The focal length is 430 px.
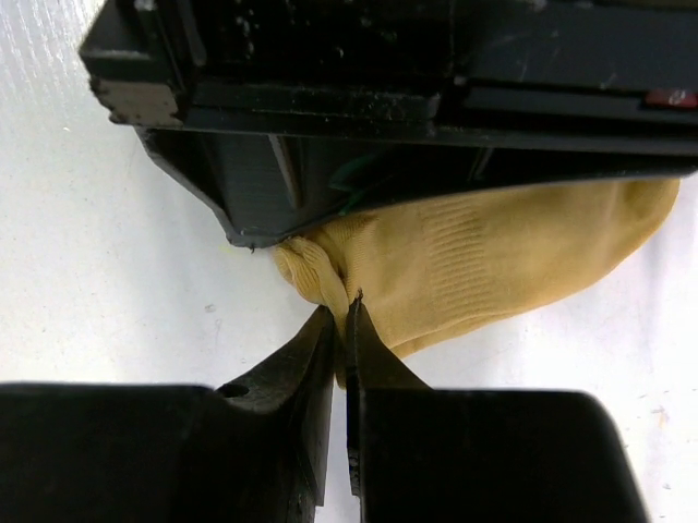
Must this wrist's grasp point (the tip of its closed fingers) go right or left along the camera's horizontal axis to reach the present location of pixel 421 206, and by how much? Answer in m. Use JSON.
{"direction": "right", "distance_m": 0.027}

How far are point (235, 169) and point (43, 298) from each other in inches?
4.01

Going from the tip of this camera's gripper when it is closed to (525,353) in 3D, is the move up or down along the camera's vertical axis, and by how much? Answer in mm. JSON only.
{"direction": "down", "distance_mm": 23}

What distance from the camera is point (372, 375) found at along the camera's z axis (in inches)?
3.33

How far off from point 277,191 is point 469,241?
0.076 m

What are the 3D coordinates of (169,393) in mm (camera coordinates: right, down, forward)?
(-15, 11, 34)

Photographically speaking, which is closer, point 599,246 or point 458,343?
point 599,246

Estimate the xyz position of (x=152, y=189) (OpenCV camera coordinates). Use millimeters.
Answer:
(-71, -24, 147)

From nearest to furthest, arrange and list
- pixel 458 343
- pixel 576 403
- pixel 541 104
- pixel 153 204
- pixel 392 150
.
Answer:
pixel 576 403 < pixel 541 104 < pixel 392 150 < pixel 153 204 < pixel 458 343

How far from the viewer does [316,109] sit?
0.208 feet

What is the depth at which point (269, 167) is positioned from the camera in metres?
0.100

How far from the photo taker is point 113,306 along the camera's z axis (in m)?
0.155

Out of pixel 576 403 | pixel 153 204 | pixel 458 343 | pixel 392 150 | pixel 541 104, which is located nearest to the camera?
pixel 576 403

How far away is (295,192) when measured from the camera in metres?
0.107

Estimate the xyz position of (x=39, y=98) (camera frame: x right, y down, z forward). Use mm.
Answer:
(-101, -51, 134)

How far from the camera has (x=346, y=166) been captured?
100 mm

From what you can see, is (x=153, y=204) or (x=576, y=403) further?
(x=153, y=204)

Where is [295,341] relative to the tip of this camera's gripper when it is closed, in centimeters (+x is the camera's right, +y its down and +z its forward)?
(-1.0, 0.2, -4.3)

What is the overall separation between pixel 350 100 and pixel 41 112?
0.414ft

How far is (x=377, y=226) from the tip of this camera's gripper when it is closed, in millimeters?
32

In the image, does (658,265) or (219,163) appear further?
(658,265)

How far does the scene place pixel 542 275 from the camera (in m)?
0.159

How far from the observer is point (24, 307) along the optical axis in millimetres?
150

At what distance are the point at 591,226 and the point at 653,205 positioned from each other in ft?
0.084

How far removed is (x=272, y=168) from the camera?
3.97 inches

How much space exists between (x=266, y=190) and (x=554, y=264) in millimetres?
110
